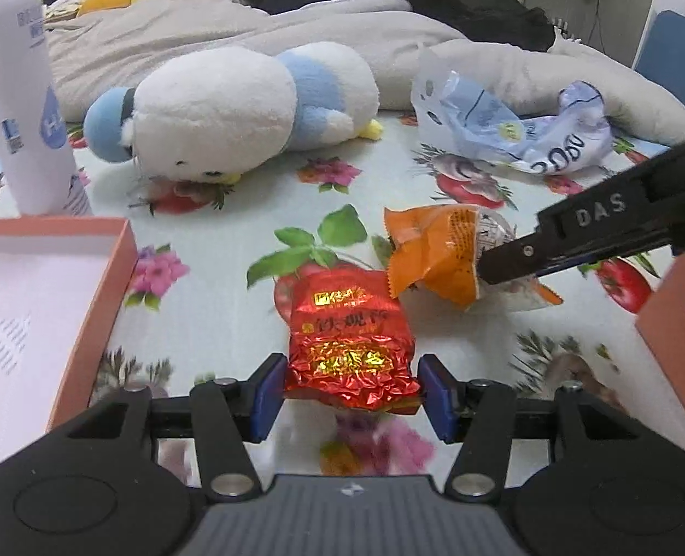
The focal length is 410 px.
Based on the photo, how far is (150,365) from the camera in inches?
8.05

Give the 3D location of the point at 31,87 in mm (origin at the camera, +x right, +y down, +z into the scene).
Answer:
(-196, -117, 179)

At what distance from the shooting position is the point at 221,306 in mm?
240

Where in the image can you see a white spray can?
(19, 89)

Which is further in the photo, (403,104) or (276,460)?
(403,104)

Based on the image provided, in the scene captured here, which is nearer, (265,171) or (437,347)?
(437,347)

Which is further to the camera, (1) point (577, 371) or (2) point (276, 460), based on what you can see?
(1) point (577, 371)

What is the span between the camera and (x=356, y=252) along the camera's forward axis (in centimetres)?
28.2

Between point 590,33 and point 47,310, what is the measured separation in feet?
7.441

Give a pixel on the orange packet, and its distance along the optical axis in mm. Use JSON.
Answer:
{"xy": [437, 253], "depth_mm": 193}

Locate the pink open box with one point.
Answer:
(0, 308)

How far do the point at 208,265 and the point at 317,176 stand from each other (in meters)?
0.134

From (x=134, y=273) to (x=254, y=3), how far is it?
2.382 ft

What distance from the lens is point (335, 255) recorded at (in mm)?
279

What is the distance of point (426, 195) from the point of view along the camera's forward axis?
34.0 cm

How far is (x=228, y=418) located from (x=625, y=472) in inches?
3.17

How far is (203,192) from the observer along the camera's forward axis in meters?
0.318

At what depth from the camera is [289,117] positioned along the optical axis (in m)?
0.287

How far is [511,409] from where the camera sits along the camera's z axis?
3.34 inches

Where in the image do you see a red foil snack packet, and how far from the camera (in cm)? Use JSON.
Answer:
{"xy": [350, 346], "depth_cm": 15.6}

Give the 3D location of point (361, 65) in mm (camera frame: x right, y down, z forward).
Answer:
(17, -195, 338)
